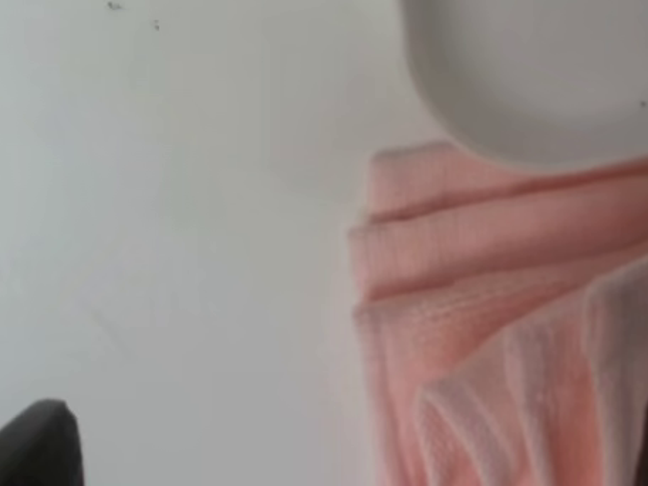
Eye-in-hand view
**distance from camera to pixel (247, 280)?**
It's 203 millimetres away.

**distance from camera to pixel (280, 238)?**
It's 199 millimetres away.

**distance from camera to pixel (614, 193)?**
It's 194 millimetres away.

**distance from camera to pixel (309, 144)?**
It's 190 millimetres away.

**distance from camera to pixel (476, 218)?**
It's 196 millimetres away.

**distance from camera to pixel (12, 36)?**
It's 179 millimetres away.

